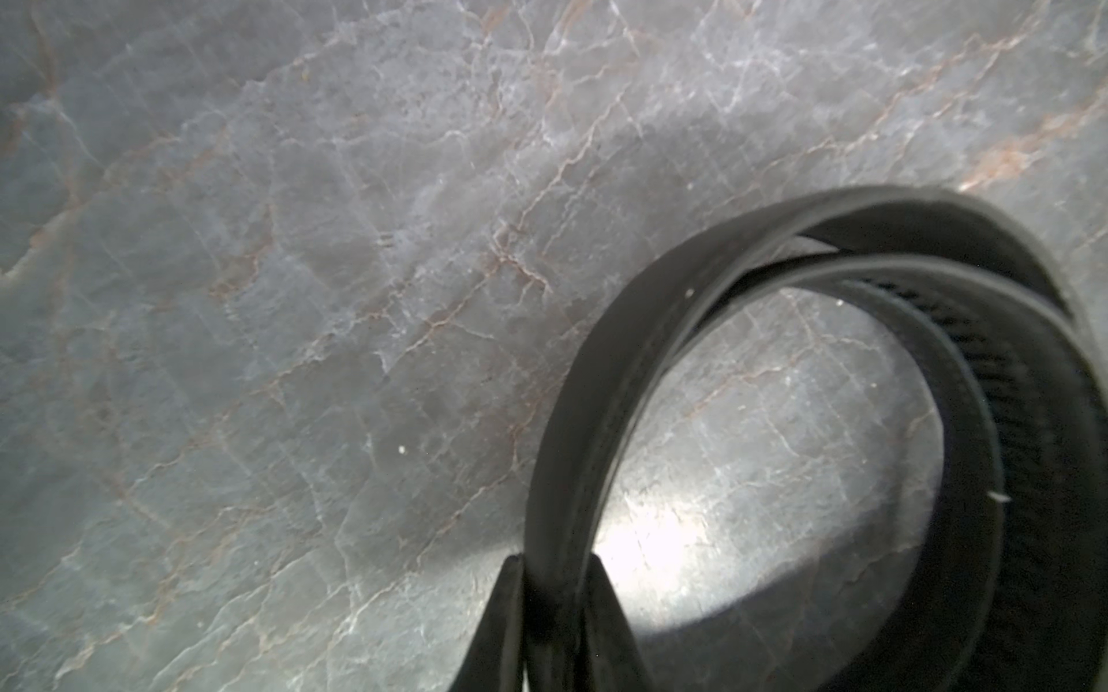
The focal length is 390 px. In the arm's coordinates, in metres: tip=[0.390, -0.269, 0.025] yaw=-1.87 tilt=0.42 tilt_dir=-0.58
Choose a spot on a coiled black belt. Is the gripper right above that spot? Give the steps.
Coiled black belt: pixel (998, 618)
Going straight down, the gripper lands at: (550, 569)
Error right in the image ≈ 0.152 m
Error up in the image ≈ -0.037 m
Image right, in the arm's axes = (cos(yaw), sin(yaw)) = (cos(-1.87), sin(-1.87)) = (-0.295, -0.956)
Image up, in the arm's axes = (-sin(yaw), cos(yaw)) = (0.956, -0.295)
Move = error right × image right + error up × image up = 0.152 × (-0.295, -0.956) + (-0.037) × (0.956, -0.295) = (-0.080, -0.134) m
Target = tip + move = (0.390, -0.269) + (-0.080, -0.134) = (0.310, -0.403) m
Length of the move = √((-0.080)² + (-0.134)²) = 0.156 m
Lined up (within 0.02 m)? 0.156 ≥ 0.02, so no
